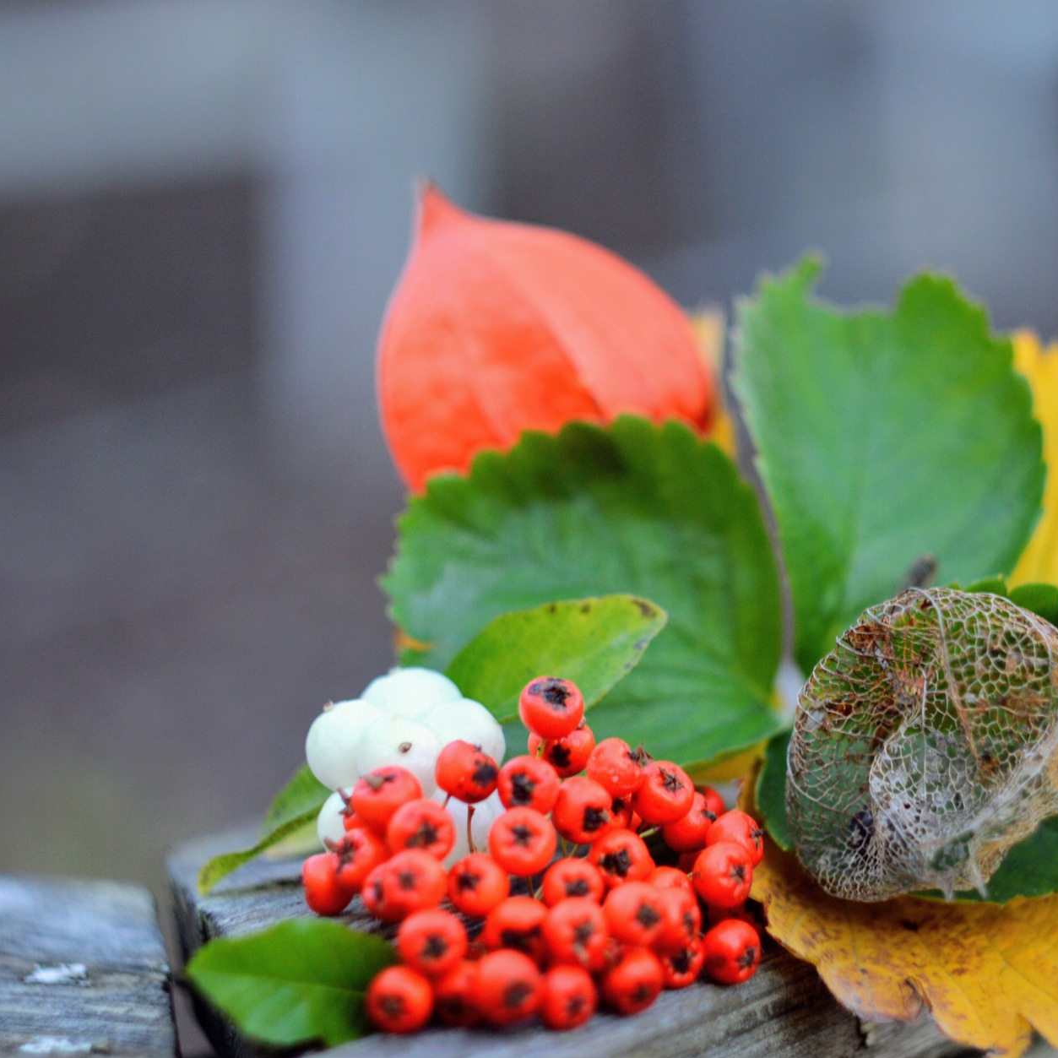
[request] Let me know the depth of the dried physalis husk lantern at <934, 744>. Answer in inches. Roughly is fine. Just the number.
[reply] 9
[request] Given 20 in, is the rowan berry cluster at <545, 879> nearer the camera than that?
[reply] yep
[request] Not the pixel distance, the real one: how far is the orange lantern-shaped pod at <523, 341> from the rowan berry cluster at <545, 879>, in inches? Roughly is fine. Just the number.
[reply] 4
[request] Determine the distance from the point at <430, 984> to the dried physalis husk lantern at <934, 744>. Answer in inches. Roughly is fine. Just the number.
[reply] 3
[request] In this image, is the orange lantern-shaped pod at <523, 341> over 20 in away from the camera?
[reply] nope
[request] camera to the point at <894, 546> distance pls
Answer in inches. Roughly is fine. Just the number.
[reply] 11
[request] The point at <430, 984>: less than 10 in from camera?
[reply] yep
[request] The point at <581, 799> — depth, in inches? Roughly is fine. Just the number.
[reply] 8
